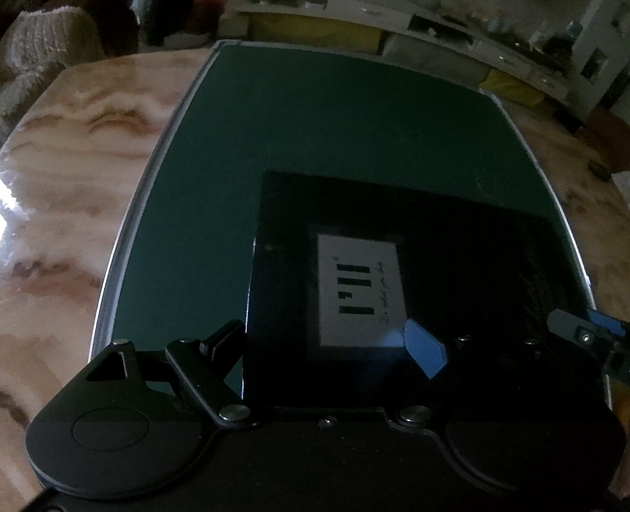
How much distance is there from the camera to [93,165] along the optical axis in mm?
283

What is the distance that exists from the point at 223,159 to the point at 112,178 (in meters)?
0.134

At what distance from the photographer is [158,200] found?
261 millimetres

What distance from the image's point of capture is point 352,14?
48.42 inches

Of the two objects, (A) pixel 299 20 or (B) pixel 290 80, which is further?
(A) pixel 299 20

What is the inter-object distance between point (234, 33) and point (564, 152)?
1.597 metres

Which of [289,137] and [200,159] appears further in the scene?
[289,137]

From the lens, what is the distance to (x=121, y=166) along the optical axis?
287mm

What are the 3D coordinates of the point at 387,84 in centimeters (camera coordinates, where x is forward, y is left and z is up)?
(42.6, -11.5, 27.5)

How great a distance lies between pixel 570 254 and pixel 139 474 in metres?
0.487

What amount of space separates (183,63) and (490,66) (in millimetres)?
1866

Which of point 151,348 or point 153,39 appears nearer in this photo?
point 151,348

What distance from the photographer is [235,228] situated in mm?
260

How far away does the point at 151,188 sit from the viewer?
0.266 metres

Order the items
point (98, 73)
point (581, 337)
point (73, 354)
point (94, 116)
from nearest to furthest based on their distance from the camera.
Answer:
point (581, 337) → point (73, 354) → point (94, 116) → point (98, 73)

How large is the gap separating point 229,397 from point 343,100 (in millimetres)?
401

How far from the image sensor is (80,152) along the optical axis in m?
0.290

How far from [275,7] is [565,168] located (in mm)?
1536

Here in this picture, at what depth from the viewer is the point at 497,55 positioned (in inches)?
51.98

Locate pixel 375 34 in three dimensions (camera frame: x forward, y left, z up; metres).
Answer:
(1.333, -0.324, 1.214)

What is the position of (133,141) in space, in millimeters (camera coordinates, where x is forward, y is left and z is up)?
(308, 223, 138)

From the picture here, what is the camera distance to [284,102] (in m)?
0.357

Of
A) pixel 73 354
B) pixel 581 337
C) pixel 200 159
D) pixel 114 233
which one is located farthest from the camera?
pixel 200 159
